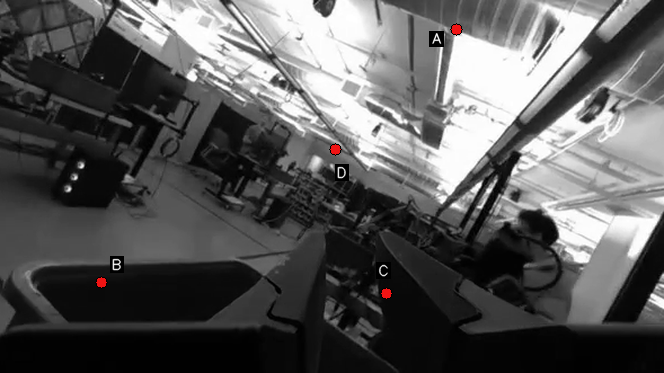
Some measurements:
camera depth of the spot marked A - 2.6 metres
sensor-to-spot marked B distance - 0.4 metres
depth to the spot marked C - 0.1 metres
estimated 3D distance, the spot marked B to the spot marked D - 5.7 metres
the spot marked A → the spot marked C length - 2.9 metres
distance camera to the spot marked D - 6.0 metres
